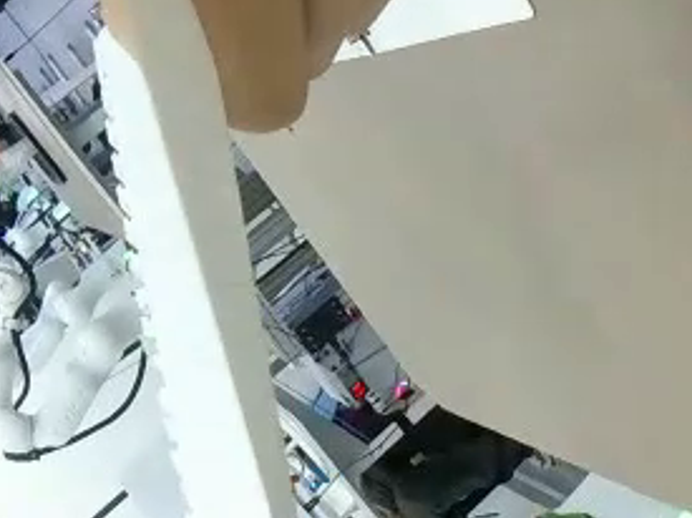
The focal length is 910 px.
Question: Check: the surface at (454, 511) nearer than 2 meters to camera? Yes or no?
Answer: no

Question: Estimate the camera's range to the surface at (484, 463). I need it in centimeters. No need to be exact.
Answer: I'd say 290 centimeters.

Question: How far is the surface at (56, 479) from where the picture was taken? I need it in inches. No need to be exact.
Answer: Approximately 109 inches.

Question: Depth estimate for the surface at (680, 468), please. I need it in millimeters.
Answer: 529 millimeters, roughly.

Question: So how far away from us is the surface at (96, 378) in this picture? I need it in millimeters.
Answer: 2332 millimeters or so.

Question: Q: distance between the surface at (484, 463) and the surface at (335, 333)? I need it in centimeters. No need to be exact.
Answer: Approximately 70 centimeters.

